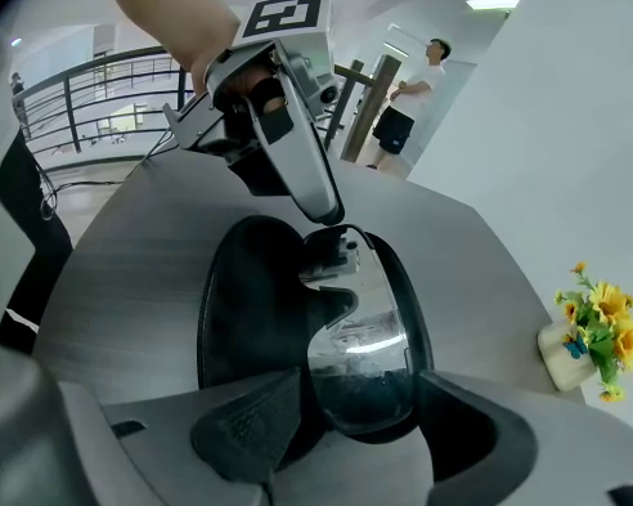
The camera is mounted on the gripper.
depth difference (the person at (407, 98) farther than point (411, 395)) (inches) = 51.9
depth difference (point (373, 124) farther than point (239, 256)) (inches) = 59.6
depth difference (point (417, 152) farther than point (261, 435)) (inches) = 112.5
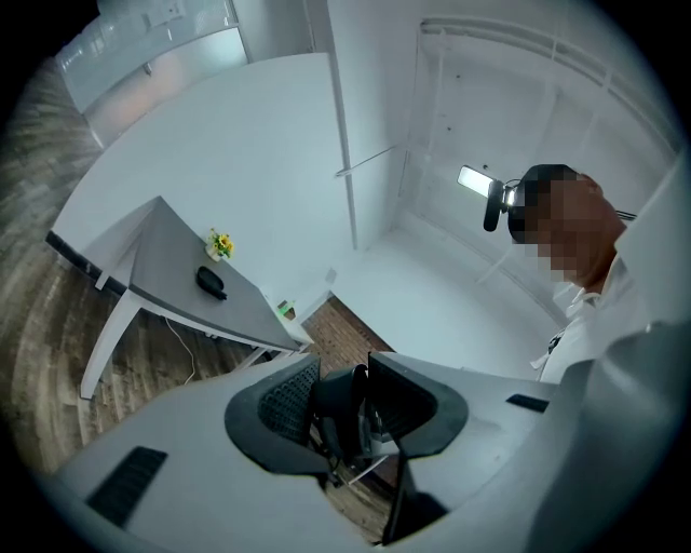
depth difference (point (452, 362) farther than point (275, 227)) (inches) = 16.1
depth difference (point (239, 224) farther than the small black case at (211, 284)) (inches) = 18.3
